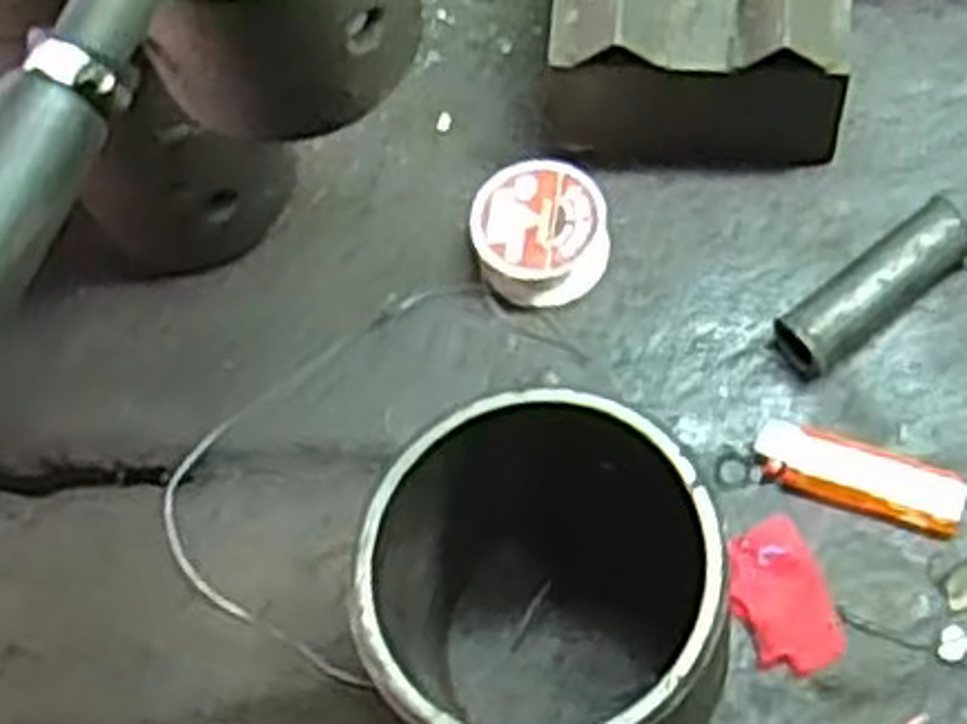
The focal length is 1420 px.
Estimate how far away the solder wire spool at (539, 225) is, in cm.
59.2
